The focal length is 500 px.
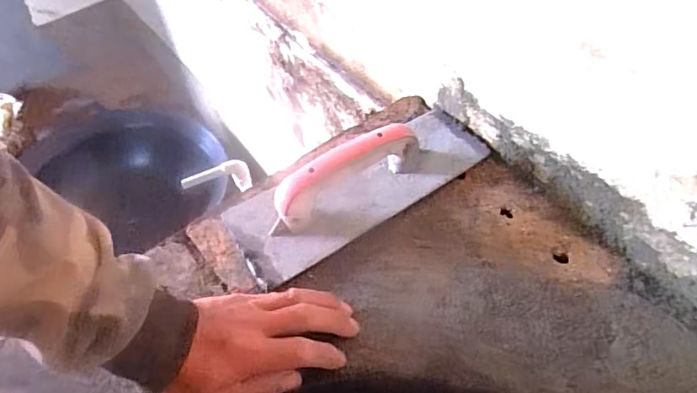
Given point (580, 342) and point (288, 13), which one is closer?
point (580, 342)

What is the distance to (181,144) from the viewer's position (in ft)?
5.390

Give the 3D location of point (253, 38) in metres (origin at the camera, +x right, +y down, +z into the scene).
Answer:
(-0.190, -0.316, 1.007)

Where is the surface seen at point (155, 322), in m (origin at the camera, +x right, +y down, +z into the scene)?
(-0.153, 0.100, 0.398)

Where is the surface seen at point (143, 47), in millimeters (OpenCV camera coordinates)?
(-804, -583, 1972)

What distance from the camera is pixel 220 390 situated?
38.0 cm

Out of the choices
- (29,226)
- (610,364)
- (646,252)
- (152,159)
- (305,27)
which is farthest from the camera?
(152,159)

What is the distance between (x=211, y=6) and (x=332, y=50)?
1.789 ft

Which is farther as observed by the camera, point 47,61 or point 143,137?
point 47,61

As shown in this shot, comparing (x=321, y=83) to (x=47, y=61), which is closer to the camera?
(x=321, y=83)

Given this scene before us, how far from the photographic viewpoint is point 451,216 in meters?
0.510

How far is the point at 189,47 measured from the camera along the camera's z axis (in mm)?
1531

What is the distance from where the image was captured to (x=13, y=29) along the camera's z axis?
76.12 inches

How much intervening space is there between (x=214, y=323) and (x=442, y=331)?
0.194 metres

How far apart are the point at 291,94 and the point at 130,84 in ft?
4.480

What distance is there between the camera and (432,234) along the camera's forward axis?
498 mm

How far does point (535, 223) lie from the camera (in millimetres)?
501

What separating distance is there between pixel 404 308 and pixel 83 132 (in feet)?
4.911

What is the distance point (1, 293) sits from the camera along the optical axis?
302mm

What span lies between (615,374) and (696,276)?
11.0 cm

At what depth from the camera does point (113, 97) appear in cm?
212.6

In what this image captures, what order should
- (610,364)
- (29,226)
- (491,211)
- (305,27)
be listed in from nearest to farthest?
(29,226) < (610,364) < (491,211) < (305,27)

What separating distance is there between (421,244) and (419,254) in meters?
0.011
